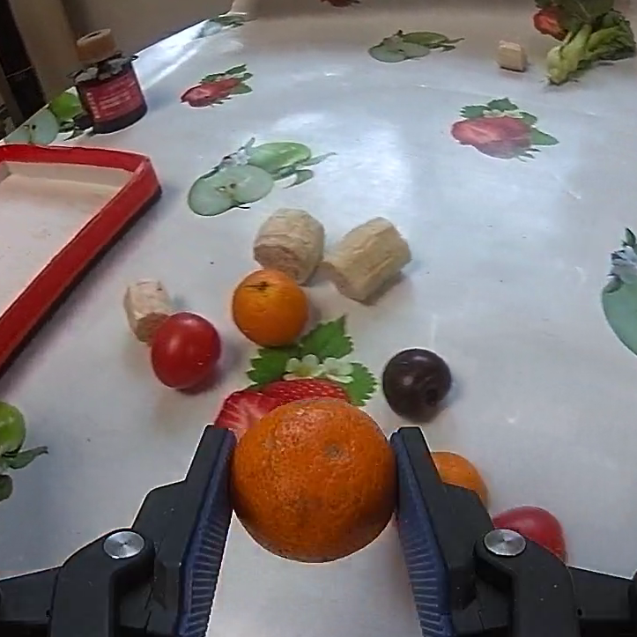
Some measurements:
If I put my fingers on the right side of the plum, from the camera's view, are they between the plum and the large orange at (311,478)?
no
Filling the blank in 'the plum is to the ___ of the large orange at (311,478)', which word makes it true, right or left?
right
